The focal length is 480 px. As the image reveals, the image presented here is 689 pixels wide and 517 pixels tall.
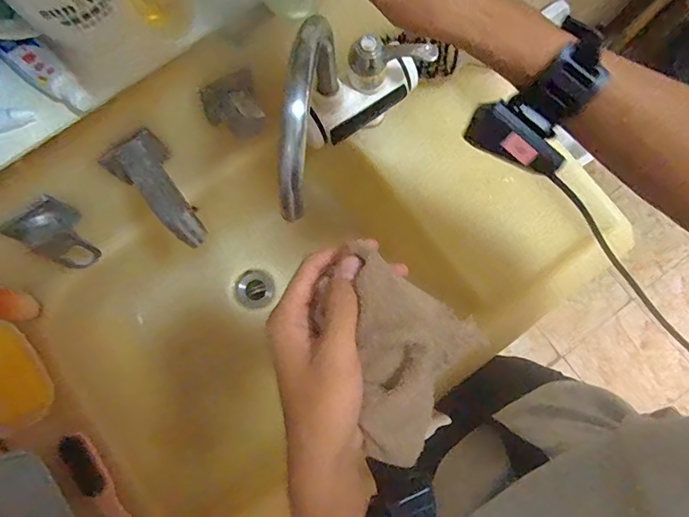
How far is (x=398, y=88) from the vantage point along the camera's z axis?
0.597m

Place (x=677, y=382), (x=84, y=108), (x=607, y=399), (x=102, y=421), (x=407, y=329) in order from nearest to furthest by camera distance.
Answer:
(x=407, y=329), (x=84, y=108), (x=607, y=399), (x=102, y=421), (x=677, y=382)

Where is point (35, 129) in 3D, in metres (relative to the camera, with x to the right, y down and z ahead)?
(-0.241, -0.100, 0.384)

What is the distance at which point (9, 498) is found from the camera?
1.496 ft

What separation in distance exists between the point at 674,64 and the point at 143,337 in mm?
1483

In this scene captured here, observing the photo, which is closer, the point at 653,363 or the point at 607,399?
the point at 607,399

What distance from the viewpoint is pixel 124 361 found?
0.675 metres

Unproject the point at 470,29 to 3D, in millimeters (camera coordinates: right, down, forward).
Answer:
(79, -142, 301)

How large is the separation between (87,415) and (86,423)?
0.037ft

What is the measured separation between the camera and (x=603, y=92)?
302 millimetres

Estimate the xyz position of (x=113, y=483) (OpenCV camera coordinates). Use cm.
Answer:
(-28.0, 27.4, 57.7)

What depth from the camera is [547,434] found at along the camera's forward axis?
0.429 metres

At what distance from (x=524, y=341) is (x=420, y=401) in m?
1.159

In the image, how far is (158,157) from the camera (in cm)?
55.9

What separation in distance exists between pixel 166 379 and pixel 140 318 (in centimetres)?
9.8

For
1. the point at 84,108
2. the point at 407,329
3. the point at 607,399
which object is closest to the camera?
the point at 407,329

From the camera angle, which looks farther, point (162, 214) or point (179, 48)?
point (162, 214)

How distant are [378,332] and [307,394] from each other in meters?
0.055

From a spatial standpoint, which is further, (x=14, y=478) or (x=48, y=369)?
(x=48, y=369)

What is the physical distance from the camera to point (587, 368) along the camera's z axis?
1.353 meters

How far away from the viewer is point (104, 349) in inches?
25.96

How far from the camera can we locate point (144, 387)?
682 millimetres

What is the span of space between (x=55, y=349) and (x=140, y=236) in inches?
7.80
